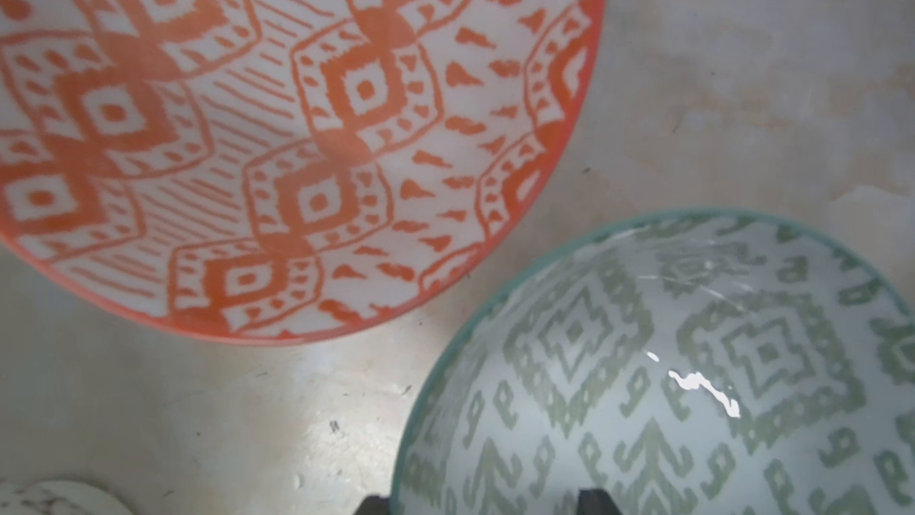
I can touch the orange-geometric bowl @ (230, 58) with my fingertips by moving 7 cm to the left, 7 cm up and 6 cm forward.
Measured from the camera, the grey-green bowl @ (678, 422) is 13 cm away.
Centering the tool tip on the grey-green bowl @ (678, 422) calls for a sideways translation of 5 cm to the right.
